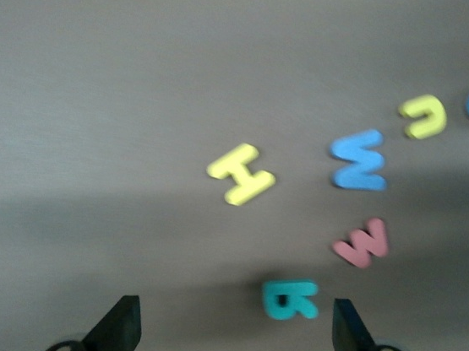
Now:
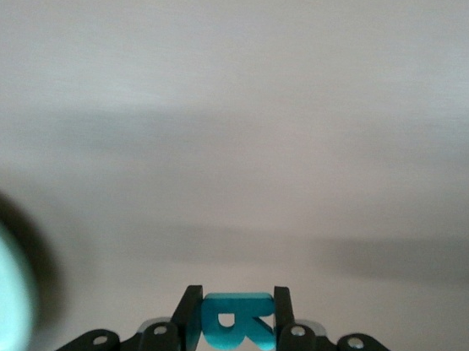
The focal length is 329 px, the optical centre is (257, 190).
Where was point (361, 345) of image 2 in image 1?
on the gripper
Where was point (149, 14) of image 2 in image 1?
out of view
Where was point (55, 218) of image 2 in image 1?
out of view
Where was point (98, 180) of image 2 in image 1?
out of view
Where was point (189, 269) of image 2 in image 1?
out of view
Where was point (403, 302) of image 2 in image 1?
[130, 215]
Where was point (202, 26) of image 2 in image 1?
out of view
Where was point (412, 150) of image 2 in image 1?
[99, 34]
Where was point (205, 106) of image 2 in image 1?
out of view
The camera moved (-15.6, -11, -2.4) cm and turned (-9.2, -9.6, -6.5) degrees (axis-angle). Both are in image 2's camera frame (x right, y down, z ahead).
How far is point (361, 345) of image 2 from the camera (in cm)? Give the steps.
Same point in image 1: it moves with the camera, so can't triangulate
Depth by eye ~ 10.7 cm
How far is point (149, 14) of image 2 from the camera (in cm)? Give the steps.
Same point in image 1: out of view, so can't triangulate
Depth by eye ~ 22.3 cm
